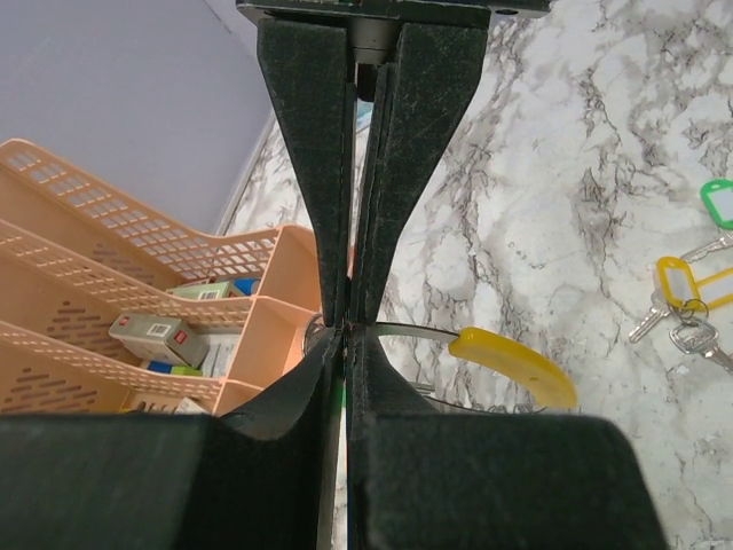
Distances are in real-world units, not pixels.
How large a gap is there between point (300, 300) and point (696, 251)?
346 mm

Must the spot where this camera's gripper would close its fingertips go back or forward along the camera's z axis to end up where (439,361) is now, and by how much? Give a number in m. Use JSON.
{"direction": "forward", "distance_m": 0.240}

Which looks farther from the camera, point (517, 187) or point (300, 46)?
point (517, 187)

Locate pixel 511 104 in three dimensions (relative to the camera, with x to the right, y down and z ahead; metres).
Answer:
(0.160, -0.200, 0.508)

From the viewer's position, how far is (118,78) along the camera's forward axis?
1.931 feet

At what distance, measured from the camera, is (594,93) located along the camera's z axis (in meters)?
0.455

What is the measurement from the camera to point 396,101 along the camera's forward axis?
11.2cm

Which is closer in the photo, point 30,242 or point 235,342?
point 30,242

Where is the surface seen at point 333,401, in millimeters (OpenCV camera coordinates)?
(-8, 25, 93)

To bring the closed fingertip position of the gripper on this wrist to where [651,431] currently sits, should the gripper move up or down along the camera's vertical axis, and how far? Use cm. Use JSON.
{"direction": "down", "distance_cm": 7.9}

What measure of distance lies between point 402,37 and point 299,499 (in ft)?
0.332

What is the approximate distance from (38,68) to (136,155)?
0.445 feet

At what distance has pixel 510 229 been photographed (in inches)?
16.63

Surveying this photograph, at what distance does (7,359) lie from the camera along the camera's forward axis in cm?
45.9

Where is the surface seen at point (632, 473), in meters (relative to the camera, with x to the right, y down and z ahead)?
(0.019, 0.014, 0.032)

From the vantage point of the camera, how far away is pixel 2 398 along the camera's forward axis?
45.4 centimetres

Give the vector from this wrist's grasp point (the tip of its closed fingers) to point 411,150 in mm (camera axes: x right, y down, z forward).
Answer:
(18, -52, -33)

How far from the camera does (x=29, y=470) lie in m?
0.031

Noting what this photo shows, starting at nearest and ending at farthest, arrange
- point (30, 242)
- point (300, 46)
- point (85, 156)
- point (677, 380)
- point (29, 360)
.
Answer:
point (300, 46), point (677, 380), point (30, 242), point (29, 360), point (85, 156)

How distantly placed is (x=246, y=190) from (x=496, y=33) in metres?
0.425

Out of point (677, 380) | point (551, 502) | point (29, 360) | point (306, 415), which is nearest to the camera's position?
point (551, 502)

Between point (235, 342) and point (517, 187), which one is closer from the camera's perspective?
point (517, 187)

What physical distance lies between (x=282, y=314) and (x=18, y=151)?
30.4 cm

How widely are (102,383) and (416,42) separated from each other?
0.572m

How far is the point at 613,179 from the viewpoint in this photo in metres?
0.395

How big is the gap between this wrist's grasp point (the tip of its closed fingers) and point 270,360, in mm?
295

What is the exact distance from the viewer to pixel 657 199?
36.5 centimetres
